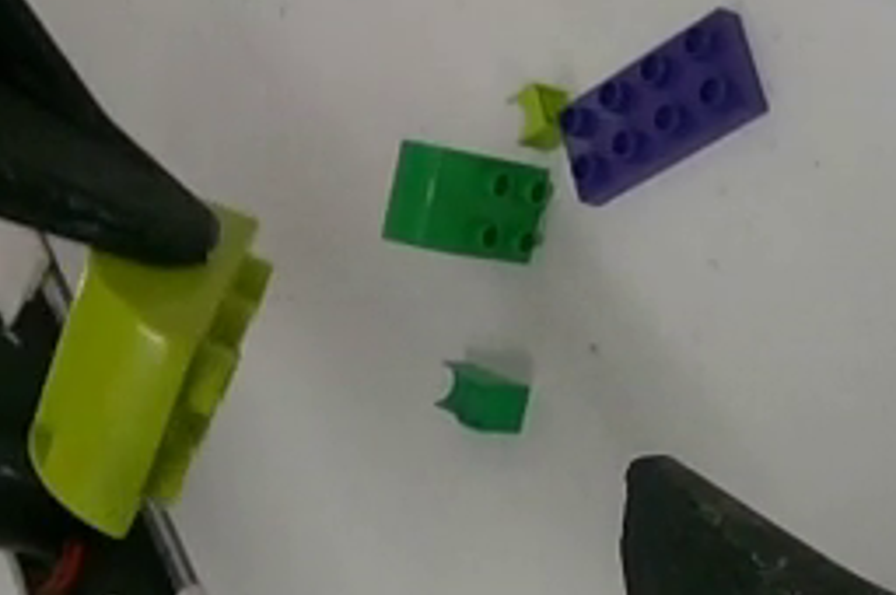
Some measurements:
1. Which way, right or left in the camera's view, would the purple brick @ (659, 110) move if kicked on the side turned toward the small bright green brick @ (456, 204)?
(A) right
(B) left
A
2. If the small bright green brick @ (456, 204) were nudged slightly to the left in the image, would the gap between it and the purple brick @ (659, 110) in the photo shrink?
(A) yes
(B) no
B
